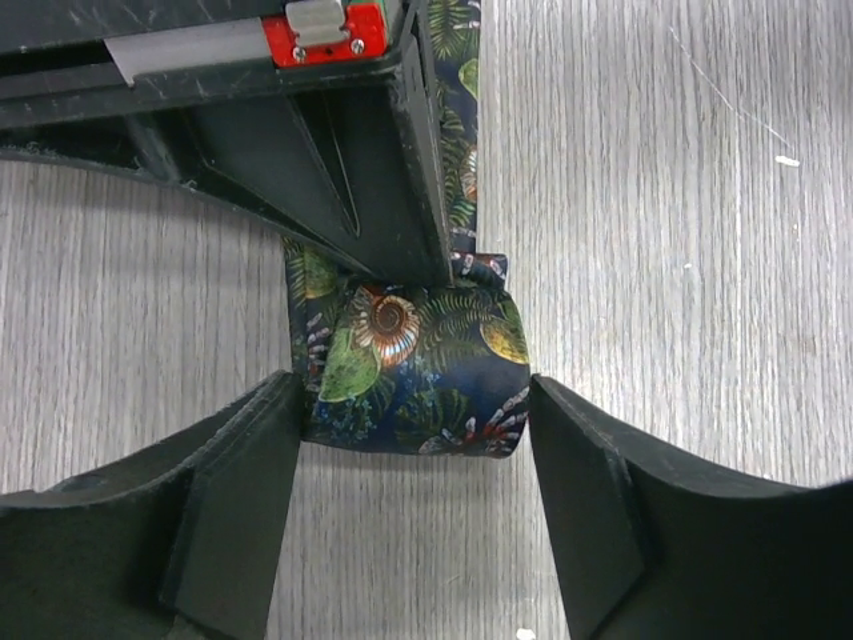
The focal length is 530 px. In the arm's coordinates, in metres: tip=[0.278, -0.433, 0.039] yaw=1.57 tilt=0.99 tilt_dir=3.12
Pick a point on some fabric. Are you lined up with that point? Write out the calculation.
Fabric: at (413, 370)
Where the gripper would land if lowered straight down: (415, 386)
Offset right in the picture: about -0.001 m
Offset up in the picture: about 0.005 m
Picture right, in the arm's axes = (cos(yaw), sin(yaw)) = (cos(1.57), sin(1.57)) = (0.001, 1.000)
Picture up, in the arm's axes = (-sin(yaw), cos(yaw)) = (-1.000, 0.001)
Move = offset right * picture right + offset up * picture up = -0.001 * (0.001, 1.000) + 0.005 * (-1.000, 0.001) = (-0.005, -0.001) m
New position = tip + move = (0.278, -0.433) + (-0.005, -0.001) = (0.273, -0.434) m
Distance to move = sqrt((-0.005)^2 + (-0.001)^2) = 0.005 m
Lined up (within 0.02 m)? 0.005 < 0.02, so yes
